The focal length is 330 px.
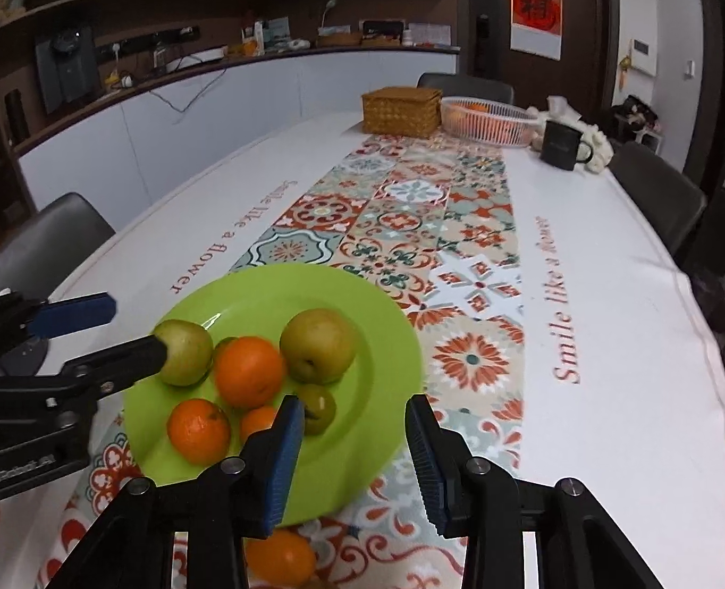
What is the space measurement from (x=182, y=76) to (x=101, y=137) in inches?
15.90

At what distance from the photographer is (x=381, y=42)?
4.640 ft

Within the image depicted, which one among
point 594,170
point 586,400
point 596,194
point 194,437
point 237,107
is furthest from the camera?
point 237,107

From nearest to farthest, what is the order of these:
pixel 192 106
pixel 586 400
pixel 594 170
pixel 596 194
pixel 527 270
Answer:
1. pixel 586 400
2. pixel 527 270
3. pixel 596 194
4. pixel 594 170
5. pixel 192 106

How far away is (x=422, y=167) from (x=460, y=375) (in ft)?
1.340

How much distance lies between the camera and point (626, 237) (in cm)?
37.7

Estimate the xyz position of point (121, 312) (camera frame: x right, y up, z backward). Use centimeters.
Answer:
(-26.1, -1.5, -28.6)

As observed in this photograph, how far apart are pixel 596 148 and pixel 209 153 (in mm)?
1323

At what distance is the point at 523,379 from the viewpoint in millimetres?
216

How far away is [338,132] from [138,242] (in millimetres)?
531

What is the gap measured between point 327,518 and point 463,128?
761 millimetres

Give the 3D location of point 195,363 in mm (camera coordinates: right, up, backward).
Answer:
(-113, -45, -198)

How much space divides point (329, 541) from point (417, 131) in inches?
29.10

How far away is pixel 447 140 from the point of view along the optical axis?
66.9 centimetres

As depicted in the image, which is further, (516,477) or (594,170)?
(594,170)

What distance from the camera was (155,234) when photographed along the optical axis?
16.05 inches

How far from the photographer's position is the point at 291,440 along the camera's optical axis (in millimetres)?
96

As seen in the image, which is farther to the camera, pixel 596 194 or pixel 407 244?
pixel 596 194

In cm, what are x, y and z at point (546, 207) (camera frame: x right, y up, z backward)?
(27.6, 13.5, -42.7)

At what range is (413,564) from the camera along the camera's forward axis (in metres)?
0.130

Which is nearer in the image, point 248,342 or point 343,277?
point 248,342

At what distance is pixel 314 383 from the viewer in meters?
0.201

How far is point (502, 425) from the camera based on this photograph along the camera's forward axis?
0.192m
